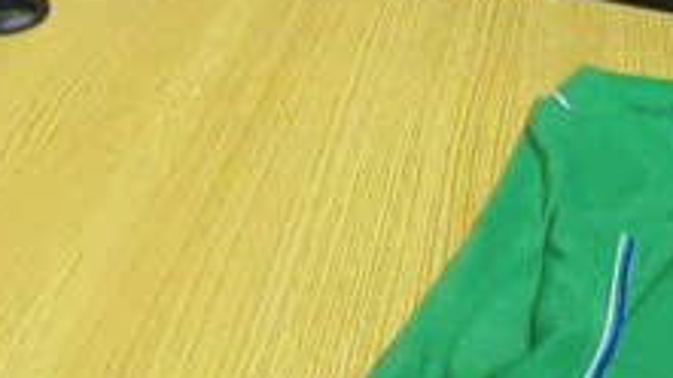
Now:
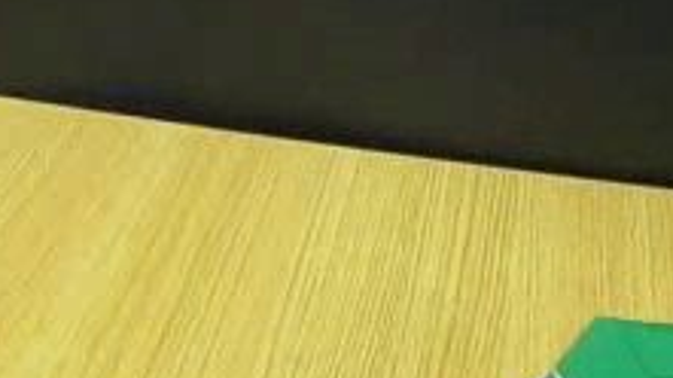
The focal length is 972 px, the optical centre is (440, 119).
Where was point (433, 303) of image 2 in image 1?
[469, 54]
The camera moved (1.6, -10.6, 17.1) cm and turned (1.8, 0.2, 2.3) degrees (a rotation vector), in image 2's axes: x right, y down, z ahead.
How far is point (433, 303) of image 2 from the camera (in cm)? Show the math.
Same point in image 1: (469, 54)
Lens distortion: too large to triangulate
Depth by eye ~ 37.3 cm
